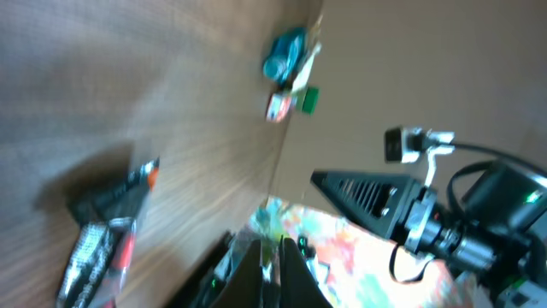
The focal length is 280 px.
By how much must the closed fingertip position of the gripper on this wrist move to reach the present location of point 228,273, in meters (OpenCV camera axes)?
(-0.087, 0.194, 0.435)

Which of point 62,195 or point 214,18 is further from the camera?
point 214,18

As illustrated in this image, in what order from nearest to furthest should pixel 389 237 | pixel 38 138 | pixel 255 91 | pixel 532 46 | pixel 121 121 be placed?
pixel 38 138
pixel 121 121
pixel 389 237
pixel 255 91
pixel 532 46

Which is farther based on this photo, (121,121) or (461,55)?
(461,55)

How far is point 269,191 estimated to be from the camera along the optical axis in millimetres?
965

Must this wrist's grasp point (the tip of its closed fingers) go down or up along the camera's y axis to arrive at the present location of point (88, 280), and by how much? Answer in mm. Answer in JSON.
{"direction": "down", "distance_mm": 52}

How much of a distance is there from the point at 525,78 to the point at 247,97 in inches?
31.81

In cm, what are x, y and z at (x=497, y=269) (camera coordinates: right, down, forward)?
(23.3, 12.0, 28.6)

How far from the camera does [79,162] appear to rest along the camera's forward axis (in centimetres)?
17.2

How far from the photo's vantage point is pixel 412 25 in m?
0.79

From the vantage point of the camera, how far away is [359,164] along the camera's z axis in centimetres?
89.3

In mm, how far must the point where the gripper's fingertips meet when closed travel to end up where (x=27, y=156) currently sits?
137

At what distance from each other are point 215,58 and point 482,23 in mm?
812

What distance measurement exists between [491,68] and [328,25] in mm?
471

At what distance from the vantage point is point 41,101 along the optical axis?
0.14 meters

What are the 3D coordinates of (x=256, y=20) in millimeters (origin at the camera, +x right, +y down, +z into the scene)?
(-24, -182, 377)

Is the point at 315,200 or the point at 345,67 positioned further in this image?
the point at 315,200

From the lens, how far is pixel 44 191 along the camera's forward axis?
15.5 centimetres

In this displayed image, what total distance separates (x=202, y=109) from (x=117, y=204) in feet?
0.50

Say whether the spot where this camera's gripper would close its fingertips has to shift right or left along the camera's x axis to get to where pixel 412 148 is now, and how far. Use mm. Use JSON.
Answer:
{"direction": "right", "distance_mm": 154}

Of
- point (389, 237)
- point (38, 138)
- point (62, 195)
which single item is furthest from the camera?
point (389, 237)

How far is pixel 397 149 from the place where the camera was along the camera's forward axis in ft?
1.06

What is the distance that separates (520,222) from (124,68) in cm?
36.6

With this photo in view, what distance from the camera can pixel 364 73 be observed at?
84.3cm

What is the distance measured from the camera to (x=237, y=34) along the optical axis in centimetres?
33.1

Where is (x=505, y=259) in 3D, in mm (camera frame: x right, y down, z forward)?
(239, 108, 283)

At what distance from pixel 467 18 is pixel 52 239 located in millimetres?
982
